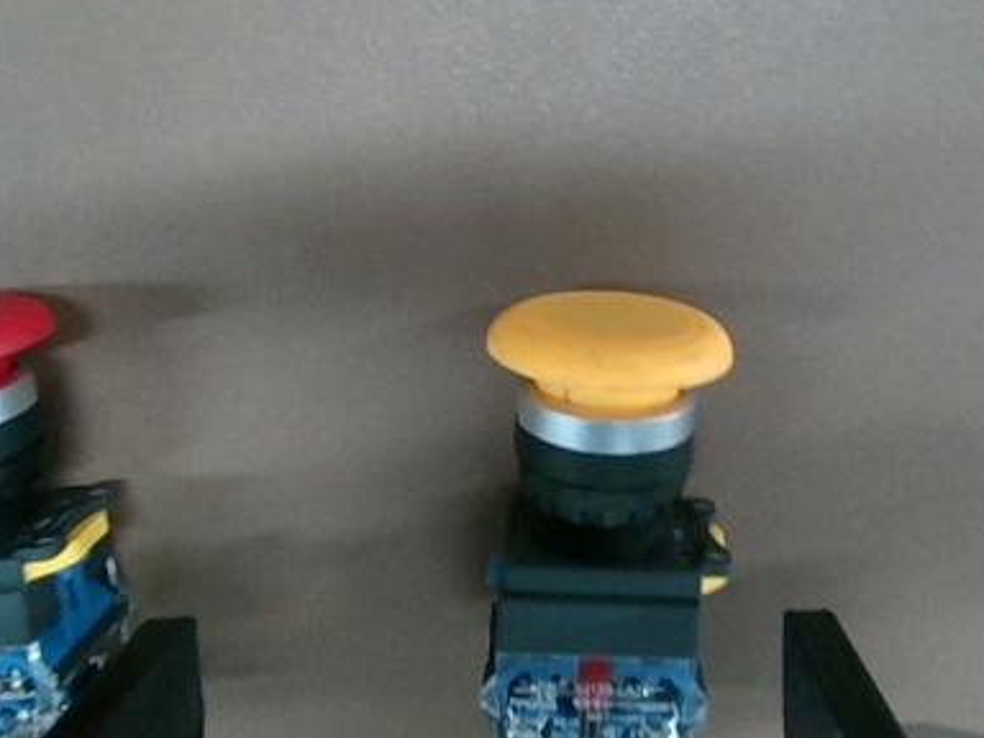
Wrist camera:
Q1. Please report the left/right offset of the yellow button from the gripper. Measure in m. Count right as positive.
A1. 0.019

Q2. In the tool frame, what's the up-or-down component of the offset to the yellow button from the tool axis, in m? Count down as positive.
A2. -0.047

